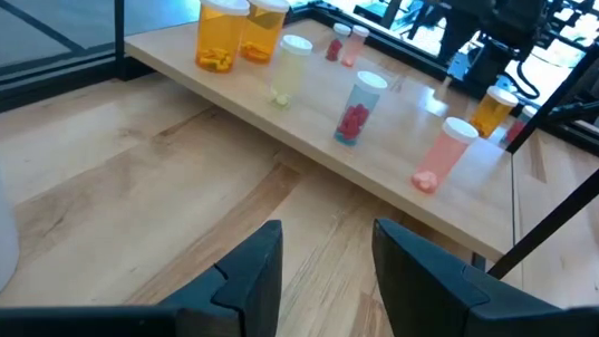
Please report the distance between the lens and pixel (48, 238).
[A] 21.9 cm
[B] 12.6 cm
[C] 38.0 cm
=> A
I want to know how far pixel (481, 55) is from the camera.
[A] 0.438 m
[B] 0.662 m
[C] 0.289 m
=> B
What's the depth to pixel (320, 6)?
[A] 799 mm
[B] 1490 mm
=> A
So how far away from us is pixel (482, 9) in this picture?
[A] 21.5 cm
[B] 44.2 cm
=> B
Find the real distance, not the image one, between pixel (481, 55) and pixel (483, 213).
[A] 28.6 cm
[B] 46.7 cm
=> B
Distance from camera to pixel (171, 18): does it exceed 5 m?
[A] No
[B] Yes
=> A
